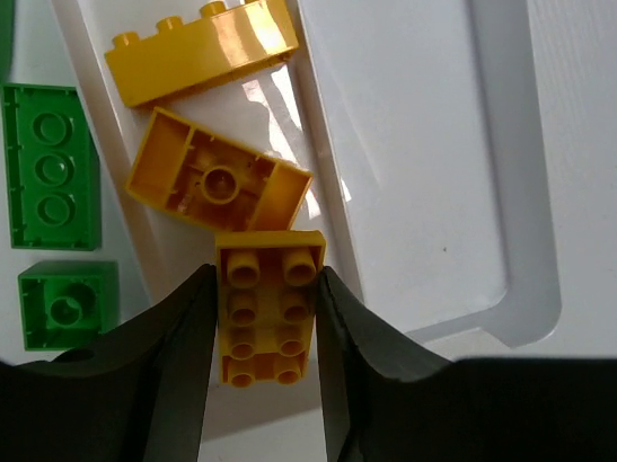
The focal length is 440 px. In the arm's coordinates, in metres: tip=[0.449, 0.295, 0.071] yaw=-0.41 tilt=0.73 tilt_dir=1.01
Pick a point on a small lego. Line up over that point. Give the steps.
Small lego: at (267, 271)
Where the gripper would land: (268, 276)
Error right in the image ≈ -0.002 m
Error up in the image ≈ 0.007 m
Image right, in the arm's axes = (cos(yaw), sin(yaw)) = (cos(-0.41), sin(-0.41)) = (0.917, -0.399)
Image up, in the arm's axes = (-sin(yaw), cos(yaw)) = (0.399, 0.917)
Move = error right × image right + error up × image up = -0.002 × (0.917, -0.399) + 0.007 × (0.399, 0.917) = (0.001, 0.007) m
Goal = tip + move = (0.449, 0.295) + (0.001, 0.007) = (0.450, 0.302) m
Distance to move = √(0.001² + 0.007²) = 0.007 m
Lined up before the move (within 0.02 m)? 0.007 < 0.02, so yes
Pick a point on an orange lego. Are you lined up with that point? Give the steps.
Orange lego: at (202, 178)
Where the gripper would land: (268, 276)
Error right in the image ≈ -0.022 m
Error up in the image ≈ 0.032 m
Image right, in the arm's axes = (cos(yaw), sin(yaw)) = (cos(-0.41), sin(-0.41)) = (0.917, -0.399)
Image up, in the arm's axes = (-sin(yaw), cos(yaw)) = (0.399, 0.917)
Move = error right × image right + error up × image up = -0.022 × (0.917, -0.399) + 0.032 × (0.399, 0.917) = (-0.007, 0.038) m
Goal = tip + move = (0.449, 0.295) + (-0.007, 0.038) = (0.442, 0.333) m
Distance to move = √((-0.007)² + 0.038²) = 0.039 m
Lined up (within 0.02 m)? 0.039 ≥ 0.02, so no
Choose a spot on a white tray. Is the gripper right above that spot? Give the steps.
White tray: at (420, 144)
Where the gripper would land: (268, 276)
Error right in the image ≈ 0.072 m
Error up in the image ≈ 0.045 m
Image right, in the arm's axes = (cos(yaw), sin(yaw)) = (cos(-0.41), sin(-0.41)) = (0.917, -0.399)
Image up, in the arm's axes = (-sin(yaw), cos(yaw)) = (0.399, 0.917)
Move = error right × image right + error up × image up = 0.072 × (0.917, -0.399) + 0.045 × (0.399, 0.917) = (0.084, 0.013) m
Goal = tip + move = (0.449, 0.295) + (0.084, 0.013) = (0.533, 0.308) m
Distance to move = √(0.084² + 0.013²) = 0.085 m
Lined up (within 0.02 m)? 0.085 ≥ 0.02, so no
